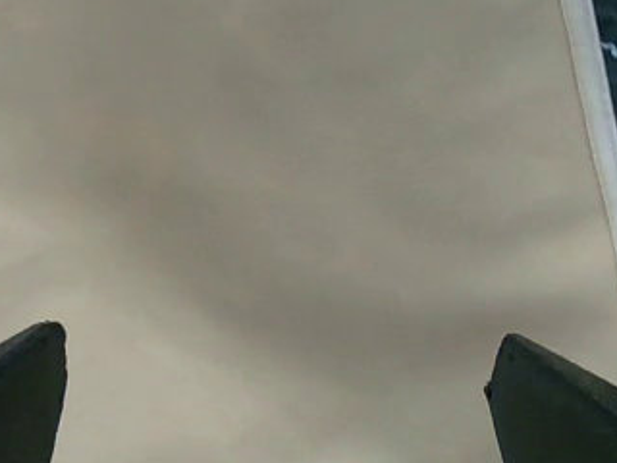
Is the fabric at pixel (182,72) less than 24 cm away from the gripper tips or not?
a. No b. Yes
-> b
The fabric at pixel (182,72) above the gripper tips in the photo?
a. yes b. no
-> a
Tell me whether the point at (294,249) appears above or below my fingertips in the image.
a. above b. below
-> a
